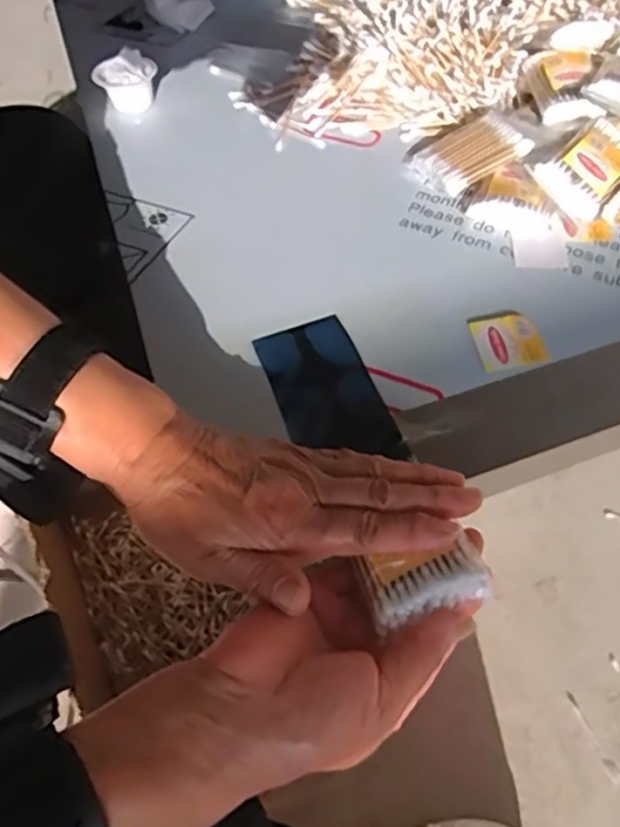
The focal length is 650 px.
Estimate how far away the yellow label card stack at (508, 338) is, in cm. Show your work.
Edges: (476, 350), (540, 335)
True span ≈ 4.3 cm
Span in the image = √((540 - 476)² + (350 - 335)²) = 66 px
Depth = focal length · true span / span in the image = 650 · 4.3 / 66 = 42.3 cm
